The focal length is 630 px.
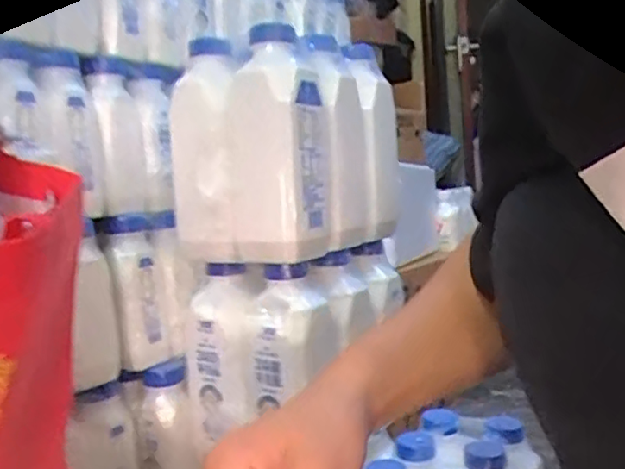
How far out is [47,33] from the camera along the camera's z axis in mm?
533

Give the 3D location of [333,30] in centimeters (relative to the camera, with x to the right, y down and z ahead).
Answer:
(3.1, -29.7, 91.1)

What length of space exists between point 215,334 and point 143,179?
6.80 inches

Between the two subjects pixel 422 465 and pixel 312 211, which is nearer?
pixel 312 211

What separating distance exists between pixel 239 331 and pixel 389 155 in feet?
0.815

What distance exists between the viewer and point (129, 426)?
599 millimetres

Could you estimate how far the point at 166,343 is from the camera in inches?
24.47

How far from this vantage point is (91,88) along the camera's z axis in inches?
23.64

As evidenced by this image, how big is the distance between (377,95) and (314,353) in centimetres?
27.1

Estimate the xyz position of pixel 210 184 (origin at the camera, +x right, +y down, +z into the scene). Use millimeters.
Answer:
(-90, -44, 554)

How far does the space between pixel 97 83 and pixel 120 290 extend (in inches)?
7.93

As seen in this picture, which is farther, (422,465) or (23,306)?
(422,465)

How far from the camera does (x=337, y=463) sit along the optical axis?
0.302 metres

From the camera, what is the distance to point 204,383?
0.585 metres

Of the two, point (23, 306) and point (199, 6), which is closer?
point (23, 306)

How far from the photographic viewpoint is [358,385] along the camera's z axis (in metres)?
0.346

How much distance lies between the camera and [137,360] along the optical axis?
604 mm

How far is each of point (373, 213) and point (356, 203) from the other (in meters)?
0.035

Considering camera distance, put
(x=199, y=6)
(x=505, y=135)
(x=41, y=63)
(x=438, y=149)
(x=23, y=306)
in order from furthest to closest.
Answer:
1. (x=438, y=149)
2. (x=199, y=6)
3. (x=41, y=63)
4. (x=505, y=135)
5. (x=23, y=306)

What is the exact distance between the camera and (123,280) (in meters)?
0.595

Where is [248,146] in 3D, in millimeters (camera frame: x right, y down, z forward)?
(-55, -76, 538)

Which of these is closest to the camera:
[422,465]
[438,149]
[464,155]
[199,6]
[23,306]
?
[23,306]
